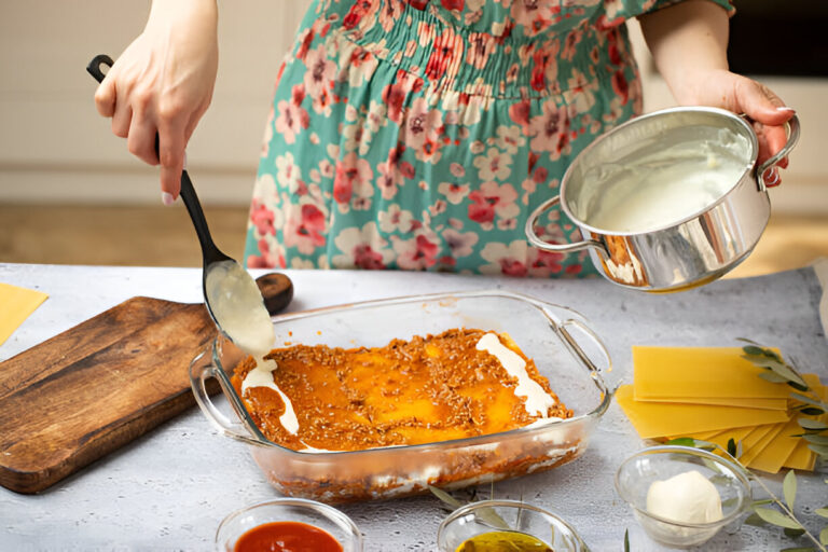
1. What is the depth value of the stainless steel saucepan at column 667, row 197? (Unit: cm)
111.8
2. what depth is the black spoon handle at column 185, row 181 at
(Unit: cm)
117.7
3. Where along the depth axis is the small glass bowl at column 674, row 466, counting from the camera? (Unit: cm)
111.6
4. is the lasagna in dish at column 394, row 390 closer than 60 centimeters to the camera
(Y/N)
N.
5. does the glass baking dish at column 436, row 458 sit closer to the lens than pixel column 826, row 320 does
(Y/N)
Y.
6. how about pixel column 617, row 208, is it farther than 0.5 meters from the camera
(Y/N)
Y.
